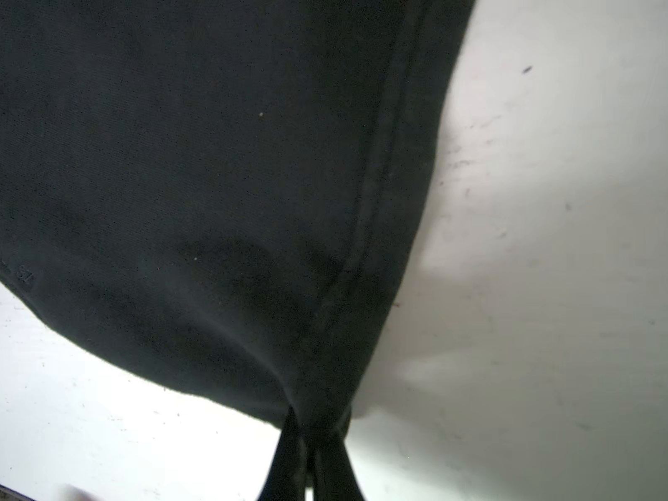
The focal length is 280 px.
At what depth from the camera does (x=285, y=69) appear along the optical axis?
0.288 feet

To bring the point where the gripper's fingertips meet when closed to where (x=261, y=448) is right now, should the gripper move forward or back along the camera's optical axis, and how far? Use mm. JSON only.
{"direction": "forward", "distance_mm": 27}

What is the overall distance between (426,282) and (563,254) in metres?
0.038

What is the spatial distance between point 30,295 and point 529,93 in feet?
0.825

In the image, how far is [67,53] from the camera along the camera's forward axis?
11.4 cm

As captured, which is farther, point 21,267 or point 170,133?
point 21,267

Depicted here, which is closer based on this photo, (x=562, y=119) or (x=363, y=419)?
(x=562, y=119)

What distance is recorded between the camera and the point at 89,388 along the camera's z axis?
5.91 inches

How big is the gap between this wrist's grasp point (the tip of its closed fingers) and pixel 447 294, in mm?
58

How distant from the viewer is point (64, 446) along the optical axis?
0.163 m

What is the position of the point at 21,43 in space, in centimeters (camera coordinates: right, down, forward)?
(-15.2, -9.4, 12.2)

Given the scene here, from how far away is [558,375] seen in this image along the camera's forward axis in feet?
0.298

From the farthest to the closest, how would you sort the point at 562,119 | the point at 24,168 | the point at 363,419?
the point at 24,168, the point at 363,419, the point at 562,119

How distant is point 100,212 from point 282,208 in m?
0.091

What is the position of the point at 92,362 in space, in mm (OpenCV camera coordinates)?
(-135, 58, 146)

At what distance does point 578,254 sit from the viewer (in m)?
0.087

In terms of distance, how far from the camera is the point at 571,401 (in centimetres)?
9.1

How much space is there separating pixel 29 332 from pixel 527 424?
0.262m

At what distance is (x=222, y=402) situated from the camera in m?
0.122

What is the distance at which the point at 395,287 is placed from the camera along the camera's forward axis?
0.099m

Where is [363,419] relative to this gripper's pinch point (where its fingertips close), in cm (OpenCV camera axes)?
(2.0, 1.1, 1.4)

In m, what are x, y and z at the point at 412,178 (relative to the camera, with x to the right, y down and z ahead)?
(0.025, -0.021, 0.092)

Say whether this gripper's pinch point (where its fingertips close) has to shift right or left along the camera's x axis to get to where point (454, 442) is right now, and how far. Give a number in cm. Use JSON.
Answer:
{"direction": "right", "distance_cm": 5.0}

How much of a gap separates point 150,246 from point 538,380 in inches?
5.65

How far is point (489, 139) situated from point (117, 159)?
0.140 meters

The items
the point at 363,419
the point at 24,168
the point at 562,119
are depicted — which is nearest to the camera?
the point at 562,119
